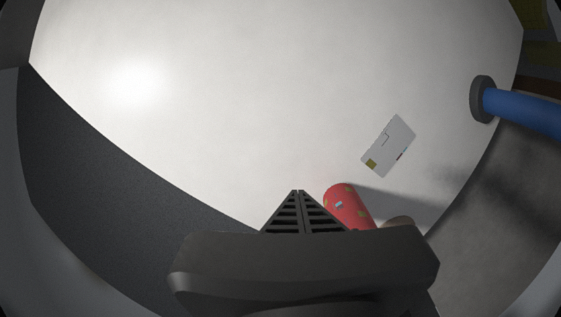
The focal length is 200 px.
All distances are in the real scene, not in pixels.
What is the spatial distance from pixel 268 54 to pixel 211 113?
10.6 centimetres

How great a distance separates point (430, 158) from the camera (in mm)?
260

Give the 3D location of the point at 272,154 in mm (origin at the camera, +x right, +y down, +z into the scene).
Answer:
(-10, -6, 264)

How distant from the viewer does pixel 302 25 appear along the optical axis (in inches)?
7.99

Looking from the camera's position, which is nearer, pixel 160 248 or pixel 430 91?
pixel 430 91

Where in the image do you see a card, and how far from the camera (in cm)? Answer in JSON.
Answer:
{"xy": [388, 146], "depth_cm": 25.5}

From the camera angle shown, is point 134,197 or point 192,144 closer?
point 192,144

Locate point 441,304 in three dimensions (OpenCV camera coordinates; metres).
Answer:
(0.482, 0.438, 0.327)

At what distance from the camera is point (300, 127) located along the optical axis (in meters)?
0.25

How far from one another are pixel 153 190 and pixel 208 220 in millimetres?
521

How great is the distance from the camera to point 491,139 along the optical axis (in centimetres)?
40.6

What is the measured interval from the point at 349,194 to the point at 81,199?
2.83m

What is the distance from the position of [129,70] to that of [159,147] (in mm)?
134

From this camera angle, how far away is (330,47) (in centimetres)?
21.2

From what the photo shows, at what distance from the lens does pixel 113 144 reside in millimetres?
1221

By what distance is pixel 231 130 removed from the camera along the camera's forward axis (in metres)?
0.25

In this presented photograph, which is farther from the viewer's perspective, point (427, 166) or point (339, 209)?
point (427, 166)

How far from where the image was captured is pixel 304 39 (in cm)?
21.0
